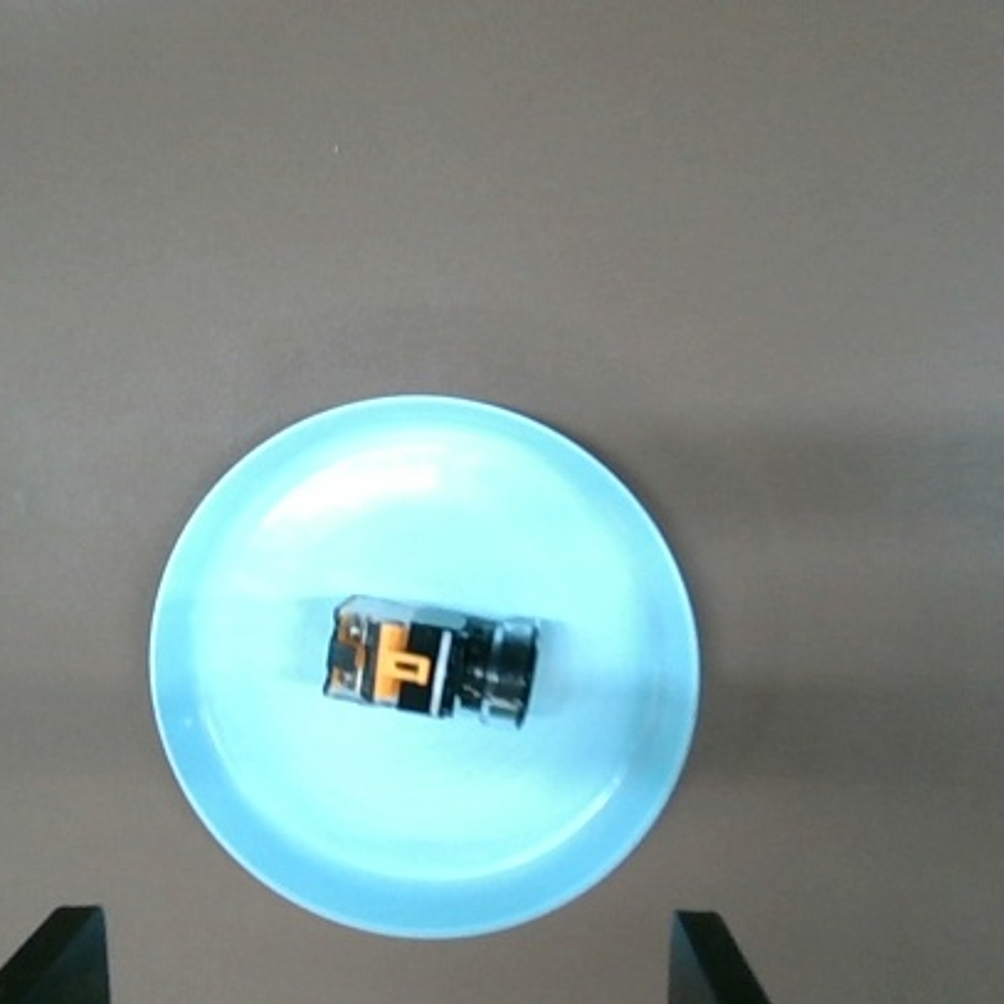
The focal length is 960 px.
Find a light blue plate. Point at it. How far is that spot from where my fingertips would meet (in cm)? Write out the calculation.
Where the fingertips would meet: at (389, 964), depth ~ 16.4 cm
Light blue plate: at (400, 825), depth ~ 34.1 cm
Forward = object depth - fingertip depth = 34.1 - 16.4 = 17.7 cm
Right of the fingertips ~ -0.7 cm
Down from the fingertips ~ 1.7 cm
Straight-line distance = sqrt(forward**2 + right**2 + down**2) = sqrt(17.7**2 + (-0.7)**2 + 1.7**2) = 17.8 cm
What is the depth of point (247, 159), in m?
0.32
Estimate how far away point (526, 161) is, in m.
0.31
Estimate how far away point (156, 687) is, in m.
0.33
